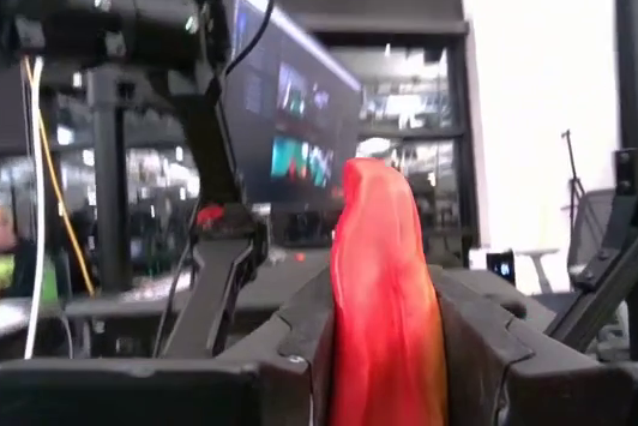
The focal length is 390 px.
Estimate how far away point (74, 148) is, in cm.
238.8
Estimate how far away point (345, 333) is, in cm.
8.0
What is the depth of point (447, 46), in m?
2.973
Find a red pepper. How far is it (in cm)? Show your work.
Position in the image: (381, 293)
Edges: (332, 292), (434, 292)
Size in pixels = 434 − 332 = 102 px
Physical size ≈ 2.3 cm
Depth = focal length × physical size / size in pixels = 390 × 2.3 / 102 = 8.8 cm
